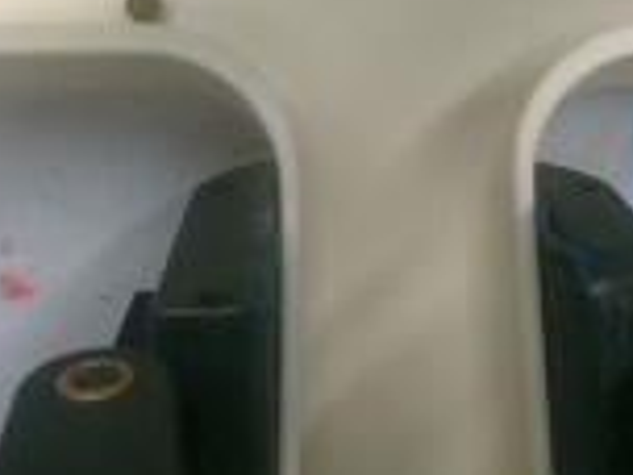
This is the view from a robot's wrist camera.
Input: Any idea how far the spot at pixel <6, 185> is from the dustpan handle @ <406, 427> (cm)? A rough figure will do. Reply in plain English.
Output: In the real scene, the spot at pixel <6, 185> and the dustpan handle @ <406, 427> are separated by 6 centimetres, point to point.
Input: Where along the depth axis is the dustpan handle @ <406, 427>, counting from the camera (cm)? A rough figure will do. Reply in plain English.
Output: The camera sees the dustpan handle @ <406, 427> at a depth of 10 centimetres.
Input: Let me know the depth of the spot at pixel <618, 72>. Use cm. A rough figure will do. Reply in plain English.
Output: Seen from the camera, the spot at pixel <618, 72> lies at a depth of 9 centimetres.
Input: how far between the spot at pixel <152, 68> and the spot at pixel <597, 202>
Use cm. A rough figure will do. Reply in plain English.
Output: distance from the spot at pixel <152, 68> to the spot at pixel <597, 202> is roughly 5 centimetres
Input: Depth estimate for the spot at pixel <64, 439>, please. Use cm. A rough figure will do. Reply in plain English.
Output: In this image, the depth of the spot at pixel <64, 439> is roughly 6 centimetres.
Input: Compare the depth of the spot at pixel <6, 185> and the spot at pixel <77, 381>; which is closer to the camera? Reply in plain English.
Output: In the depth comparison of the spot at pixel <6, 185> and the spot at pixel <77, 381>, the closer one is the spot at pixel <77, 381>.
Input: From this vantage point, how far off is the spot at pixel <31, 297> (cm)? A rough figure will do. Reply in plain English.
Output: The estimated depth of the spot at pixel <31, 297> from the camera is 11 centimetres.
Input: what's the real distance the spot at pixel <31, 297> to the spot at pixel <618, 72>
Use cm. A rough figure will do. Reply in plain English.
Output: The actual distance between the spot at pixel <31, 297> and the spot at pixel <618, 72> is close to 7 centimetres.
